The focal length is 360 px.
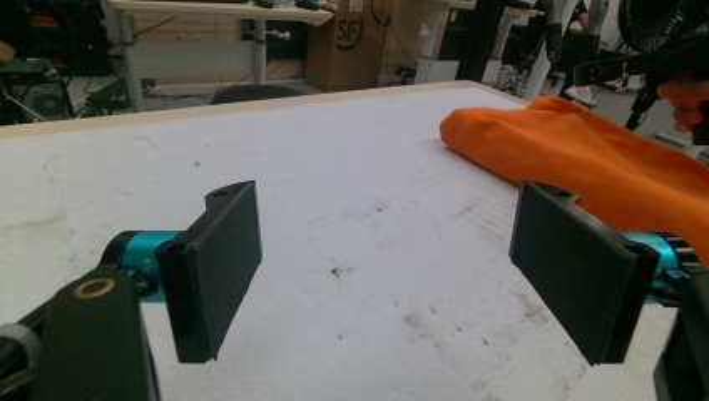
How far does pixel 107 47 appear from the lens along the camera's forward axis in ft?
7.42

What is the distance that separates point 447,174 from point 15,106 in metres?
1.49

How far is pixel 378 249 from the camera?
0.24 meters

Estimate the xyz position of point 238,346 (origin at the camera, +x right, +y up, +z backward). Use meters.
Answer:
(-0.053, -0.066, -0.164)

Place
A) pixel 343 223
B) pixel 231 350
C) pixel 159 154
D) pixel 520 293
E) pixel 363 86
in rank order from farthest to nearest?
pixel 363 86 > pixel 159 154 > pixel 343 223 > pixel 520 293 > pixel 231 350

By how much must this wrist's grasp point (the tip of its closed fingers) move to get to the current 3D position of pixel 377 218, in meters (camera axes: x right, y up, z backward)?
(0.007, -0.005, -0.152)

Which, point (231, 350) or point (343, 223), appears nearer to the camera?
point (231, 350)

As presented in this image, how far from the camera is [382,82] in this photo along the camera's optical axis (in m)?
2.96

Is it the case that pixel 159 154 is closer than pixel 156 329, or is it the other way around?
pixel 156 329

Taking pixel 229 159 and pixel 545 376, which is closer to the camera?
pixel 545 376

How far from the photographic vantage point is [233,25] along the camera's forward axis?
7.114ft

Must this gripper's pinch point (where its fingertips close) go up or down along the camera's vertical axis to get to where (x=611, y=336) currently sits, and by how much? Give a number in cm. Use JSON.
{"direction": "down", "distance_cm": 2.0}

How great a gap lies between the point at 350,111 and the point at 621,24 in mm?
1569

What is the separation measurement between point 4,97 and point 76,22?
4.331 feet

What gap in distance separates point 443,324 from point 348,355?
5.5 cm

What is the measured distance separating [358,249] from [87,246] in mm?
155

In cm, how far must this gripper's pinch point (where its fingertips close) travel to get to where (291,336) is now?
9.2

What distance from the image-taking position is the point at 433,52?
8.094ft

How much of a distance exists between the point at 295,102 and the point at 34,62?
145.8cm

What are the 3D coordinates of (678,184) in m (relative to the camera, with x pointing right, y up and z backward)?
(0.311, 0.015, -0.346)

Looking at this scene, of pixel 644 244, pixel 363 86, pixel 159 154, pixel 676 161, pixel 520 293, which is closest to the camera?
pixel 644 244

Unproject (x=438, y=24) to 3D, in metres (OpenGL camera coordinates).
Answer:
(0.560, 1.175, -2.405)

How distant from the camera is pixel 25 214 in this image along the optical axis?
0.21m

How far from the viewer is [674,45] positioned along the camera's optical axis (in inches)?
13.71

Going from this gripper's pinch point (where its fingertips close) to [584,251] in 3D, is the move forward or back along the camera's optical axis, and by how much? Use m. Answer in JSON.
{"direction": "back", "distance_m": 0.035}

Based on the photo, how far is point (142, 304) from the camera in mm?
175

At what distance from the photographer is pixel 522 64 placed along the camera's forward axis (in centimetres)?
312.9
